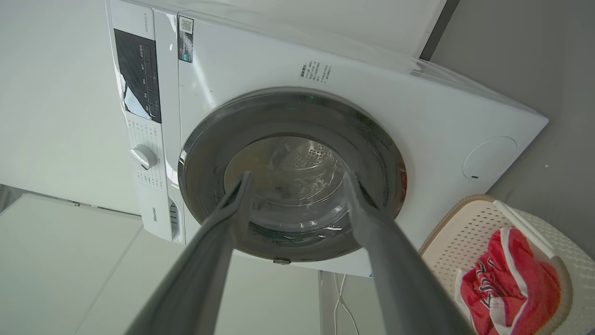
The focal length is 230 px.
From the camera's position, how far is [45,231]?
1.23 m

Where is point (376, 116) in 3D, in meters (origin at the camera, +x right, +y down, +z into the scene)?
(0.149, -0.092, 0.426)

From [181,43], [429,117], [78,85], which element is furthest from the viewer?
[78,85]

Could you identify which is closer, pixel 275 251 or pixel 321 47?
pixel 321 47

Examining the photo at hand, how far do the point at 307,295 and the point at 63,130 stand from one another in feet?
5.16

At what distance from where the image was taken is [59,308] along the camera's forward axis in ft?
3.23

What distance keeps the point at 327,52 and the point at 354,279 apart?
1138mm

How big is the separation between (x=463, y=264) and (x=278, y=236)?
460 mm

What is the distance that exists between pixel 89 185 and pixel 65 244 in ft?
1.11

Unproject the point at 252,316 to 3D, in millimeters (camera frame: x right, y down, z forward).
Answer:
(-231, 802, 1220)

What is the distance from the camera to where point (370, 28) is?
854mm

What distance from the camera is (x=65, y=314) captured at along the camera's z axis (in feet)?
3.19

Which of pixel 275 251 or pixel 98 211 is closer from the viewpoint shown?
pixel 275 251

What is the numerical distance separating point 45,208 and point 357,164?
187.4 centimetres

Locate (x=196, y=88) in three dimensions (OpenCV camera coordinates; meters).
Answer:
(-0.175, -0.137, 0.407)

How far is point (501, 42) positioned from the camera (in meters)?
0.59

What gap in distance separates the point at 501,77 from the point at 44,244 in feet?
6.82

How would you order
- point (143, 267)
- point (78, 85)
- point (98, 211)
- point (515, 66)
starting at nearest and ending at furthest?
point (515, 66) → point (78, 85) → point (143, 267) → point (98, 211)

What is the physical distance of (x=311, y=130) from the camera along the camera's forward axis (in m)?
0.42

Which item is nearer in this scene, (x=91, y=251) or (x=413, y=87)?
(x=413, y=87)

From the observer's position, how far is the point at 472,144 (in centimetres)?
45.6

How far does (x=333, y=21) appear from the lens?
2.778 ft

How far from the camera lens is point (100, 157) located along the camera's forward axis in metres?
1.20
